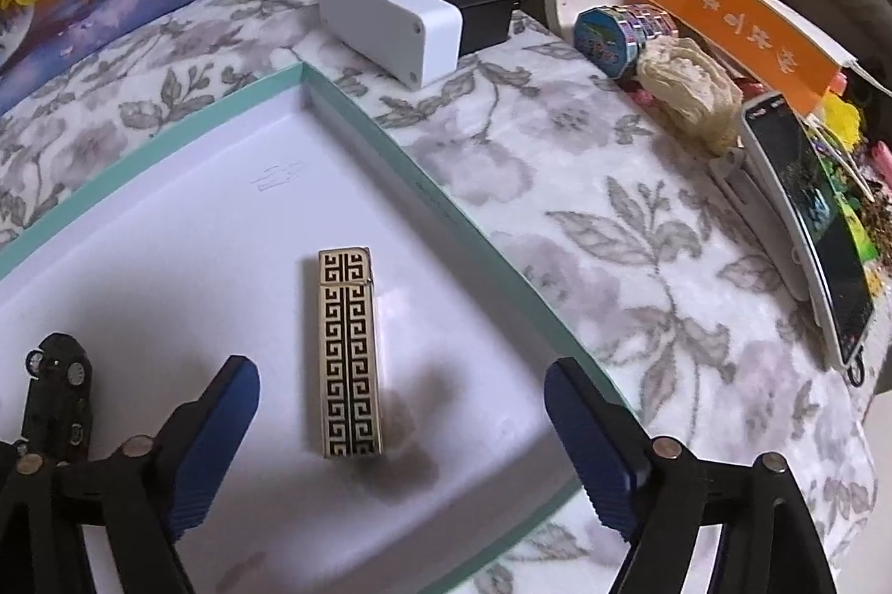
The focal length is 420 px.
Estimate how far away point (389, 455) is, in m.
0.14
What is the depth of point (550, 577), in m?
0.11
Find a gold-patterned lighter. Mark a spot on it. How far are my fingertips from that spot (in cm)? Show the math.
Where the fingertips would meet: pixel (400, 361), depth: about 12.9 cm
Gold-patterned lighter: pixel (350, 428), depth: about 13.2 cm
Forward = object depth - fingertip depth = 13.2 - 12.9 = 0.3 cm
Right of the fingertips: about -1.7 cm
Down from the fingertips: about 2.5 cm
Distance = sqrt(forward^2 + right^2 + down^2) = sqrt(0.3^2 + (-1.7)^2 + 2.5^2) = 3.0 cm
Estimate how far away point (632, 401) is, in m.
0.15
